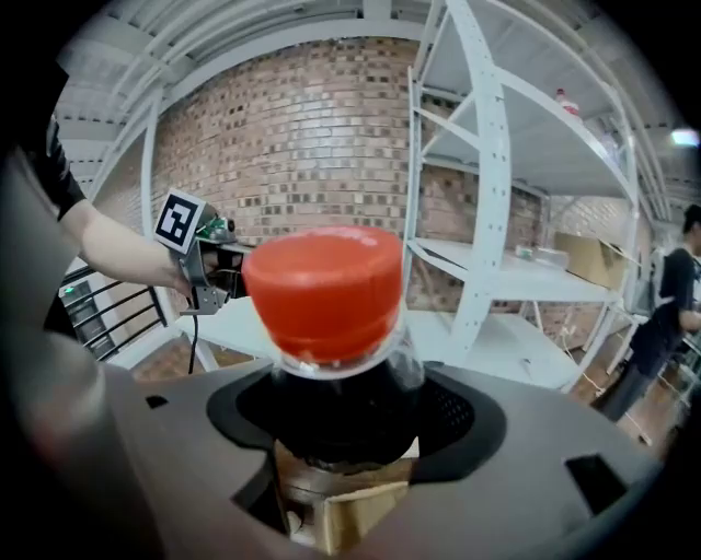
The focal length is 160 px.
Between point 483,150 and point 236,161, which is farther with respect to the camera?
point 236,161

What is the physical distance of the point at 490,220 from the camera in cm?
20.9

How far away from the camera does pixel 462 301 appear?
26.8cm

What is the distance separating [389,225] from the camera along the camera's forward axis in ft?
2.731

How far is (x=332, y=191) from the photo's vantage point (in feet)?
2.652

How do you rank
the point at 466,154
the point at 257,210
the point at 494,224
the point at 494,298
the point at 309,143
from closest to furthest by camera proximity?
1. the point at 494,224
2. the point at 494,298
3. the point at 466,154
4. the point at 309,143
5. the point at 257,210

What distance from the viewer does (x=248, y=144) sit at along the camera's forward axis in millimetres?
748

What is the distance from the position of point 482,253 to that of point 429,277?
70.3cm

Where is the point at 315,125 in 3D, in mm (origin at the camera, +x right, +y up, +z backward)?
(-192, 816, -691)

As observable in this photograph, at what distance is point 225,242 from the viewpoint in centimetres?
18.0

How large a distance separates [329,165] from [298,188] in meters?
0.207

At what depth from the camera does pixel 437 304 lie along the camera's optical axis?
934mm

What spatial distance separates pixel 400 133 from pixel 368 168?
0.257 meters

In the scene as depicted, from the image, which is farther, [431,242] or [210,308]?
[431,242]

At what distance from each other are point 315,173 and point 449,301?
3.492 feet

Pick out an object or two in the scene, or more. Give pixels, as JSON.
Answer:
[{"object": "red cap", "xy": [323, 288]}]

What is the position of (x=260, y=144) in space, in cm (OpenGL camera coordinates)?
(-54.1, 78.0, -74.5)

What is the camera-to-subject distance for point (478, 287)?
0.802 ft
